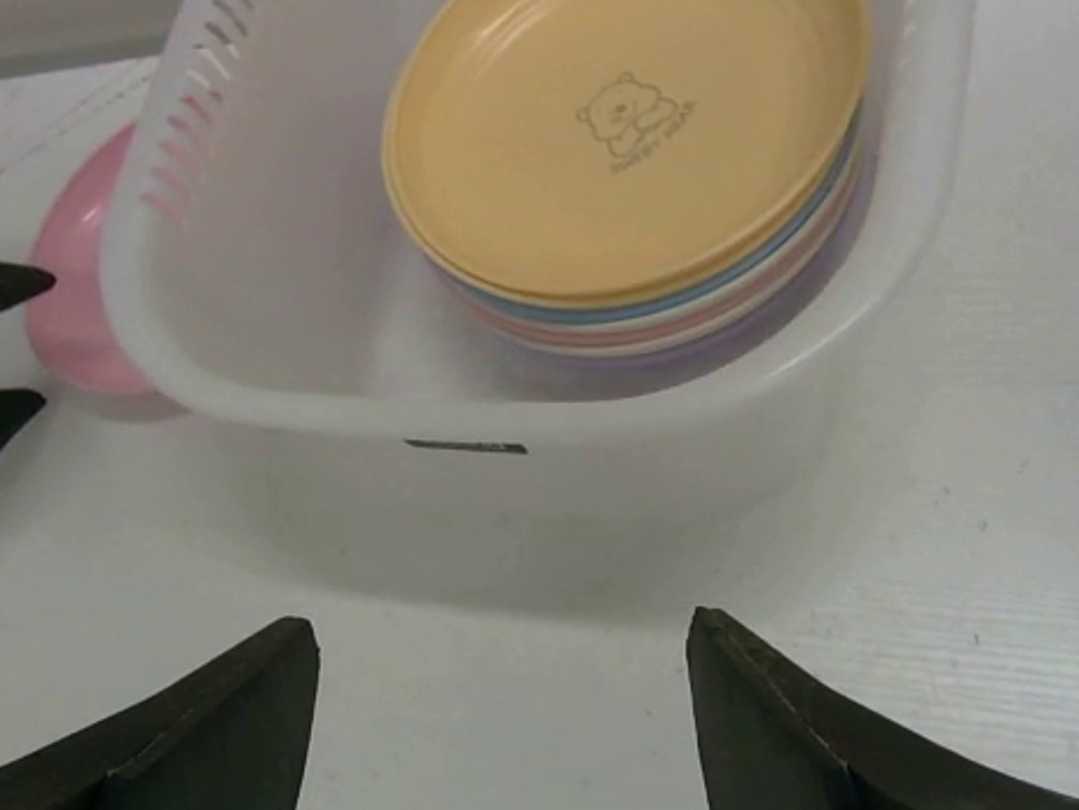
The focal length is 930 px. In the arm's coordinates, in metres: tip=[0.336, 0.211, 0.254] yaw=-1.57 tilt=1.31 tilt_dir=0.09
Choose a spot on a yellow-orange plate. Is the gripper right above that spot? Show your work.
Yellow-orange plate: at (614, 115)
Where the gripper would land: (709, 800)
Gap right in the picture ≈ -0.007 m
Gap up in the picture ≈ 0.278 m
Picture right, in the arm's axes = (cos(yaw), sin(yaw)) = (cos(-1.57), sin(-1.57)) = (0.001, -1.000)
Picture up, in the arm's axes = (-sin(yaw), cos(yaw)) = (1.000, 0.001)
Move = gap right × picture right + gap up × picture up = -0.007 × (0.001, -1.000) + 0.278 × (1.000, 0.001) = (0.278, 0.007) m
New position = tip + move = (0.336, 0.211) + (0.278, 0.007) = (0.614, 0.218) m
Distance to move = √(0.278² + 0.007²) = 0.278 m
Lined up (within 0.02 m)? 0.278 ≥ 0.02, so no
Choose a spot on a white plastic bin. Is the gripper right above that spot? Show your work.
White plastic bin: at (272, 296)
Where the gripper would land: (709, 800)
Gap right in the picture ≈ -0.157 m
Gap up in the picture ≈ 0.206 m
Picture right, in the arm's axes = (cos(yaw), sin(yaw)) = (cos(-1.57), sin(-1.57)) = (0.001, -1.000)
Picture up, in the arm's axes = (-sin(yaw), cos(yaw)) = (1.000, 0.001)
Move = gap right × picture right + gap up × picture up = -0.157 × (0.001, -1.000) + 0.206 × (1.000, 0.001) = (0.206, 0.157) m
New position = tip + move = (0.336, 0.211) + (0.206, 0.157) = (0.542, 0.368) m
Distance to move = √(0.206² + 0.157²) = 0.259 m
Lined up (within 0.02 m)? 0.259 ≥ 0.02, so no
